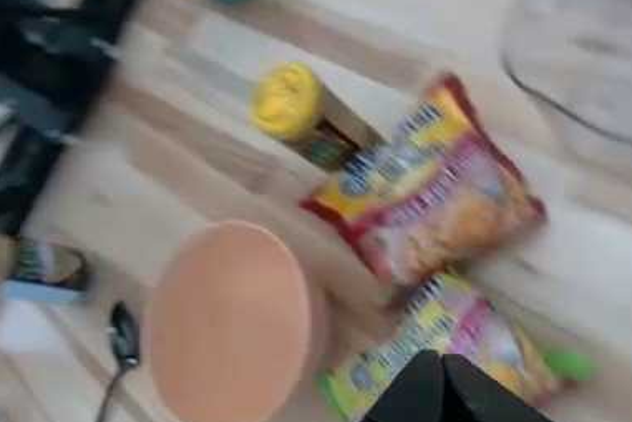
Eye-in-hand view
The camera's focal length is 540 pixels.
**Along its longest axis, how long is the yellow-lidded jar?
A. 2 cm
B. 4 cm
C. 8 cm**
C. 8 cm

**Is the breadth of the Lime Chili Shrimp ramen packet at pixel (427, 203) smaller than 5 cm?
A. Yes
B. No**
B. No

**For a two-finger grasp, how wide is the orange bowl?
A. 14 cm
B. 8 cm**
A. 14 cm

**need width of the yellow-lidded jar
(Unit: cm) A rough figure will do.**
4 cm

**I want to know how far the yellow-lidded jar is from the camera.
A. 66 cm
B. 33 cm**
B. 33 cm

**Next, the distance between the Lime Chili Shrimp ramen packet at pixel (427, 203) and the orange bowl at pixel (234, 336).
A. 29 cm
B. 20 cm
C. 41 cm
D. 59 cm**
B. 20 cm

